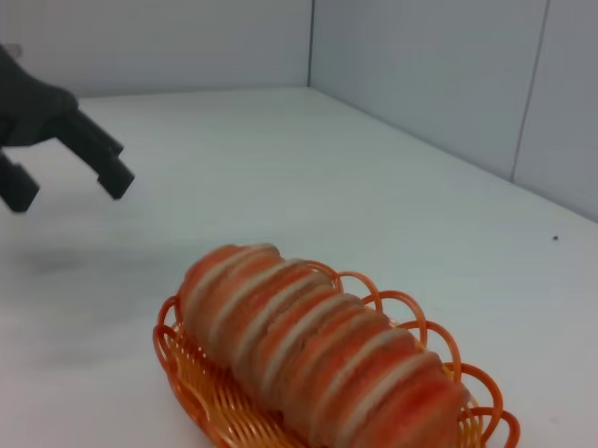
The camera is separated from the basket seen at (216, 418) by 27.2 centimeters.
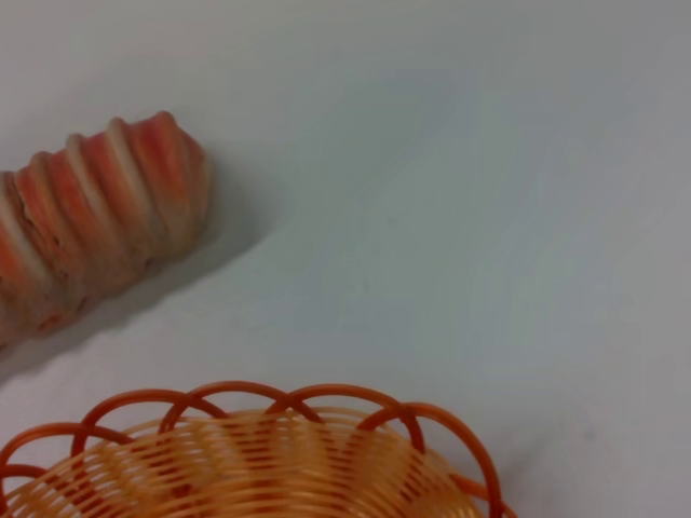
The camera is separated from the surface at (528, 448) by 21.9 centimeters.
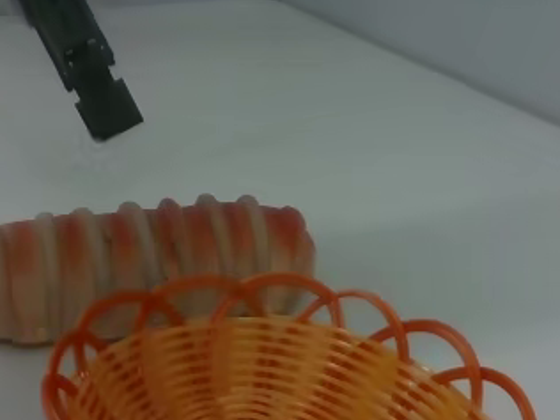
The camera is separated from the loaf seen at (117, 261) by 39.1 centimeters.
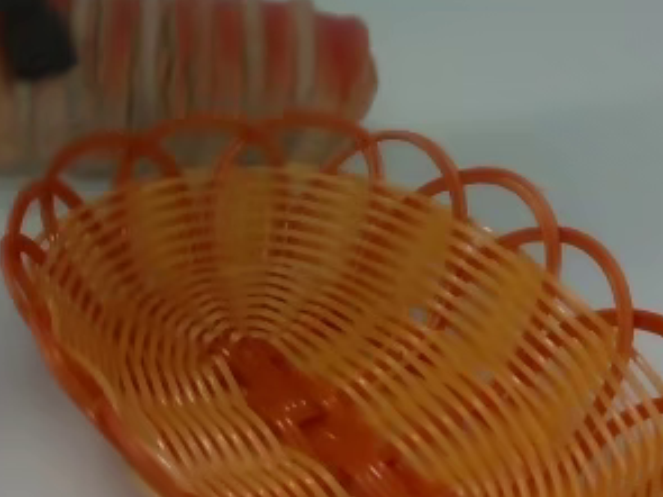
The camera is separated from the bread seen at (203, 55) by 38.1 centimeters.
